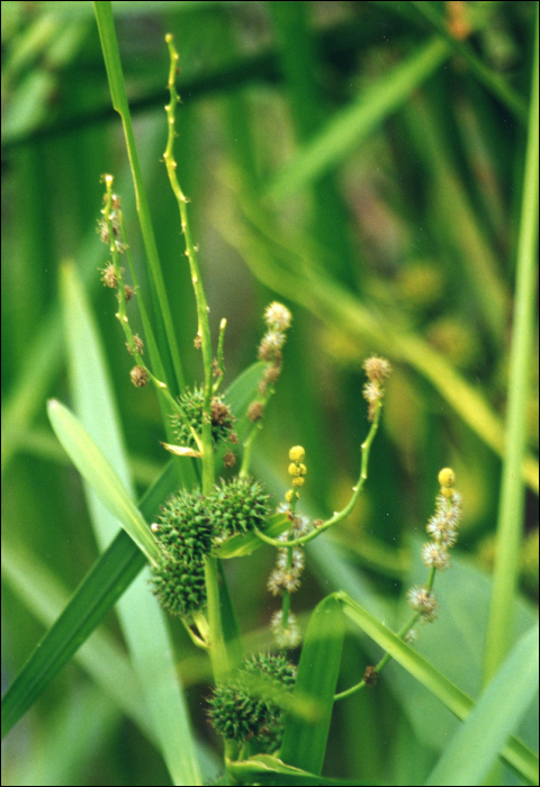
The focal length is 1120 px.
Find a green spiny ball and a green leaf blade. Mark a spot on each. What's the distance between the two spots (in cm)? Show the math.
Green spiny ball: pixel (250, 706), depth ≈ 28.2 cm
Green leaf blade: pixel (315, 686), depth ≈ 27.7 cm
Offset across the image ≈ 1.8 cm
Depth offset = 28.2 - 27.7 = 0.5 cm
Total distance = √(offset across the image² + depth offset²) = √(1.8² + 0.5²) = 1.9 cm
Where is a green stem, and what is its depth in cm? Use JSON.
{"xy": [208, 380], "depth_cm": 27.8}
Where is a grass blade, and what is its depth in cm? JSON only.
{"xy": [138, 595], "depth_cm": 35.4}
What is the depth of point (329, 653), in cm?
27.7
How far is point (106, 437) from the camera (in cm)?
37.5
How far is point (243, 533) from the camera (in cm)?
27.7
